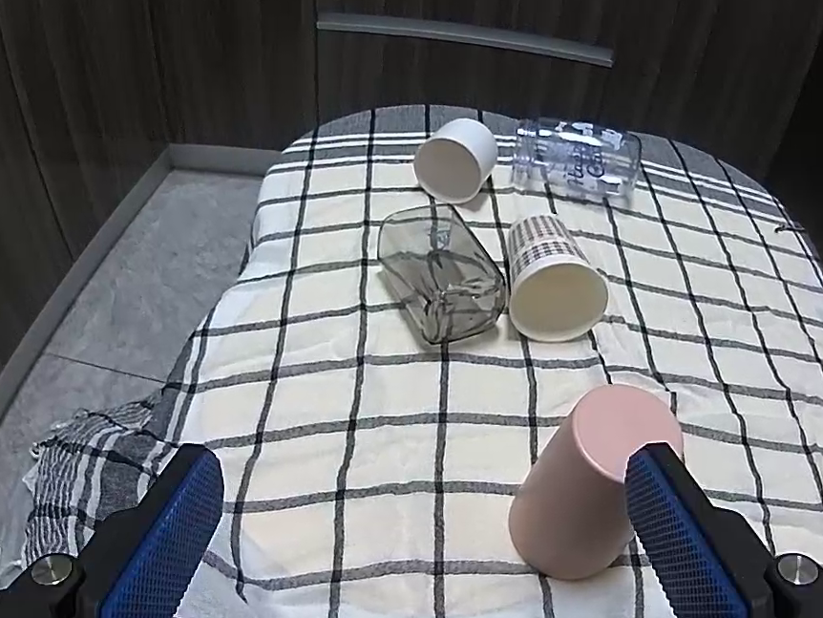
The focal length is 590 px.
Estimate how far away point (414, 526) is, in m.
0.33
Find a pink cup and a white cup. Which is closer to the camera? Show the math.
Pink cup: pixel (571, 527), depth ~ 27.3 cm
White cup: pixel (454, 160), depth ~ 52.8 cm
Compare the depths: 27.3 < 52.8
Closer to the camera: pink cup
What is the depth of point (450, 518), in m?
0.33
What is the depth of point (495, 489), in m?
0.35
